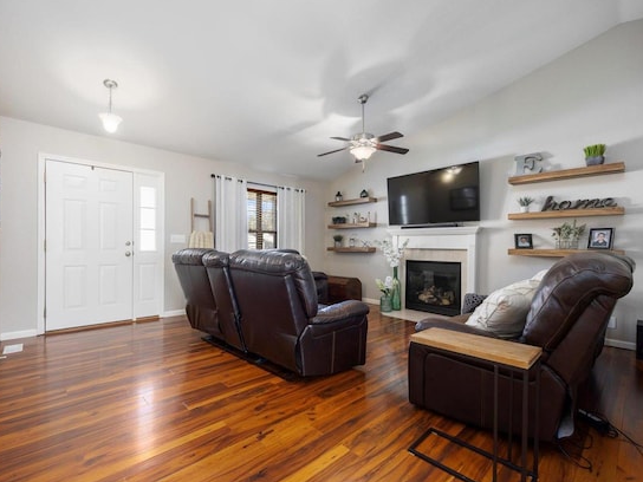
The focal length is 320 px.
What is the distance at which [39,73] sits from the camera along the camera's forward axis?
3015 mm

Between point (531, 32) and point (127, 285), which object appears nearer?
point (531, 32)

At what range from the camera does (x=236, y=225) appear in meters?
5.56

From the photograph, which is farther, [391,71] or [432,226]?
[432,226]

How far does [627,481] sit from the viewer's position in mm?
1588

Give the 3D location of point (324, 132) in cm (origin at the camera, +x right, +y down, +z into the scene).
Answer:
(3, -167, 503)

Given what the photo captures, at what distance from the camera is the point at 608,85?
12.9 feet

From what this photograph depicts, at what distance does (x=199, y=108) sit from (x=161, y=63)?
0.86m

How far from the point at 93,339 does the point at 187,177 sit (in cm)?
261

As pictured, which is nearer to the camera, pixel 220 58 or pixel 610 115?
pixel 220 58

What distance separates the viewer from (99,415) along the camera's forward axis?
202cm

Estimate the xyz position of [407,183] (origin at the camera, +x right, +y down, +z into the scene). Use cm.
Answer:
(140, -95, 545)

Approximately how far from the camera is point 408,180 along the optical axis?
5435mm

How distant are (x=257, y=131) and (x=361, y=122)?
1544mm

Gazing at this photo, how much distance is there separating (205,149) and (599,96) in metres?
5.14

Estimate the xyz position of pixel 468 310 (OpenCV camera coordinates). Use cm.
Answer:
(169, 80, 383)

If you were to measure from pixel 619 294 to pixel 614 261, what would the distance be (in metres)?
0.23

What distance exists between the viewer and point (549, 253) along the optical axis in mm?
4045

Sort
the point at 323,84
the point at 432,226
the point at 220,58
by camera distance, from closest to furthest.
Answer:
the point at 220,58 → the point at 323,84 → the point at 432,226

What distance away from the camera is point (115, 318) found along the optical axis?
4322mm

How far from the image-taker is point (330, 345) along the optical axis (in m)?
2.61

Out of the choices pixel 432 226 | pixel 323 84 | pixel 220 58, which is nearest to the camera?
pixel 220 58

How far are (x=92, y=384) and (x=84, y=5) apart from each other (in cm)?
295
